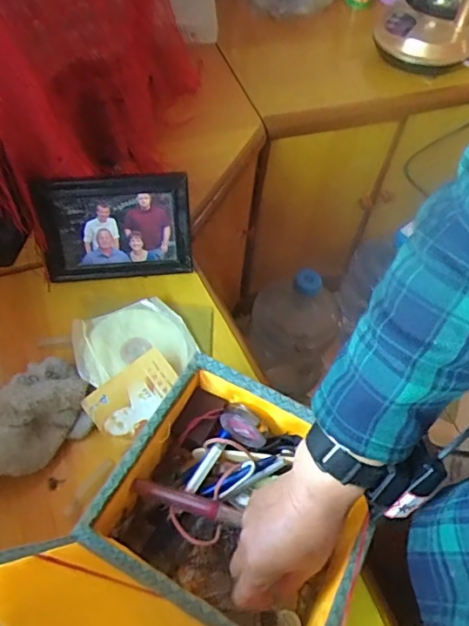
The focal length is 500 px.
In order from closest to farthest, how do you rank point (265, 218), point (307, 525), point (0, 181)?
1. point (307, 525)
2. point (0, 181)
3. point (265, 218)

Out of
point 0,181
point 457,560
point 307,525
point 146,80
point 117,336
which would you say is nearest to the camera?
point 457,560

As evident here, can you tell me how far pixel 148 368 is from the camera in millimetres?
564

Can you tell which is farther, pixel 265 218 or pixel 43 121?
pixel 265 218

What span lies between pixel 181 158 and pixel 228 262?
382mm

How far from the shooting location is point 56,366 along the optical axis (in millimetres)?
565

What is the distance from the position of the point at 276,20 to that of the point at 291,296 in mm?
601

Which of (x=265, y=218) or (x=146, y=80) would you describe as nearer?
(x=146, y=80)

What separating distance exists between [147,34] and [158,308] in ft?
1.801

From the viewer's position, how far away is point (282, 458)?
0.473 metres

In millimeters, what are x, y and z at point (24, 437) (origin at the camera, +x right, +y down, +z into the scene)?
(-204, 121, 489)

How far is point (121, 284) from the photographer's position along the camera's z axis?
2.162 ft

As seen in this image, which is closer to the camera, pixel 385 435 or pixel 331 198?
pixel 385 435

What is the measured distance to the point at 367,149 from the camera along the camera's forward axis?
1.082 m

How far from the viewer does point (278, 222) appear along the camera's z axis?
3.834ft

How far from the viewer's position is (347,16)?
118.9 centimetres

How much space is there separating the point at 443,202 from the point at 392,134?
85.0 centimetres

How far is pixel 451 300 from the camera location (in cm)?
30.3

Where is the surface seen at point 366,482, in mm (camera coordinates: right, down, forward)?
(98, 126, 374)

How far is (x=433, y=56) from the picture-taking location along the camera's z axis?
3.210ft

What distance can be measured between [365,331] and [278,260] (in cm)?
93.7

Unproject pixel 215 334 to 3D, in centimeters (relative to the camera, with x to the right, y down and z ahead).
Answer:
(-2.4, 2.7, 61.8)

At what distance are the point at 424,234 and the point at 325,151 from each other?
0.789 metres
